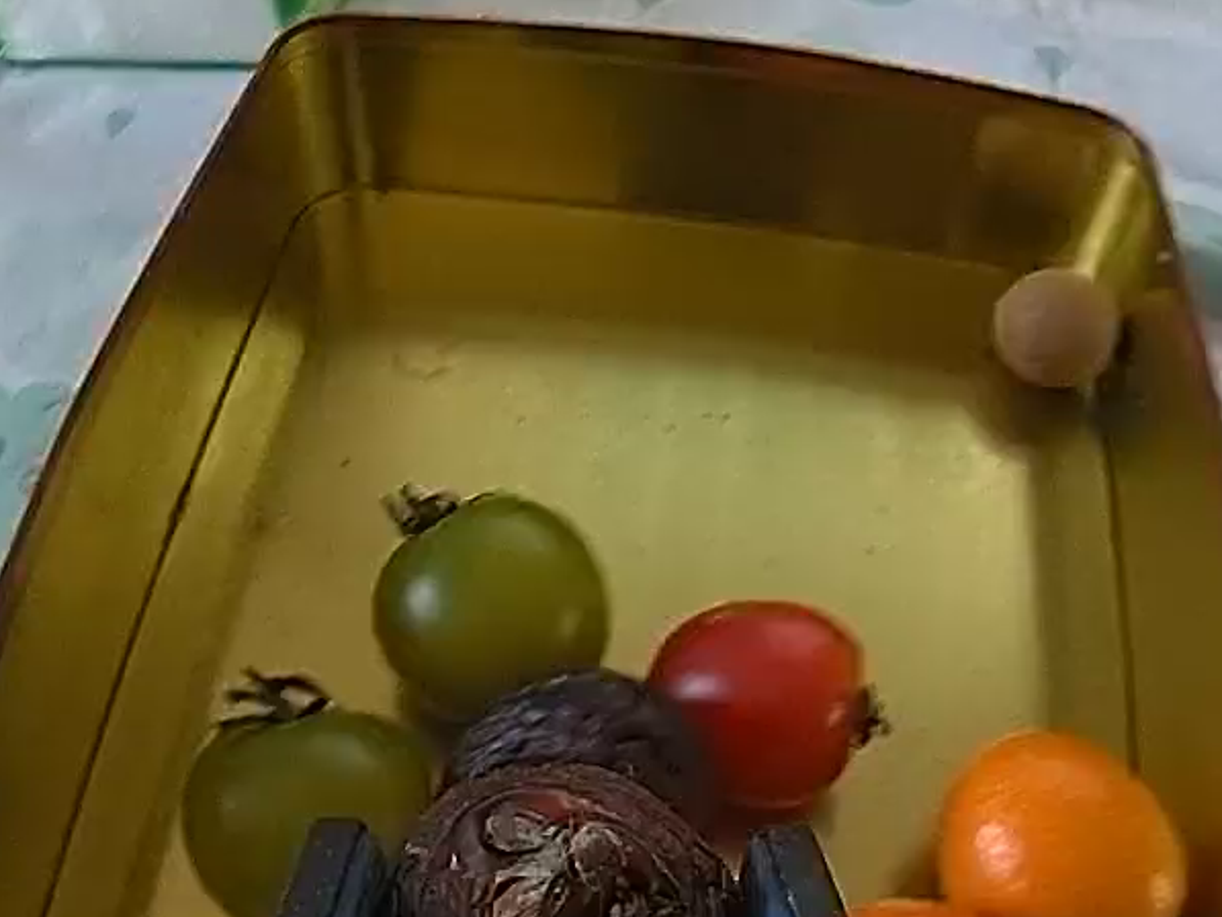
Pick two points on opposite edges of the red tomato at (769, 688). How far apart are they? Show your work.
Actual span ≈ 3.2 cm
Opposite edges: (717, 606), (831, 785)
Span in pixels = √((831 - 717)² + (785 - 606)²) = 212 px
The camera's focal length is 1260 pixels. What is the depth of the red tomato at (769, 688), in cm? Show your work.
Depth = focal length · actual span / span in pixels = 1260 · 3.2 / 212 = 19.0 cm
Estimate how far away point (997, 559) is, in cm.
22.5
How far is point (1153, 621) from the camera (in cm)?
20.1
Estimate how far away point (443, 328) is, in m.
0.25
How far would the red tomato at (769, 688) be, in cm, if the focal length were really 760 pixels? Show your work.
Depth = focal length · actual span / span in pixels = 760 · 3.2 / 212 = 11.5 cm
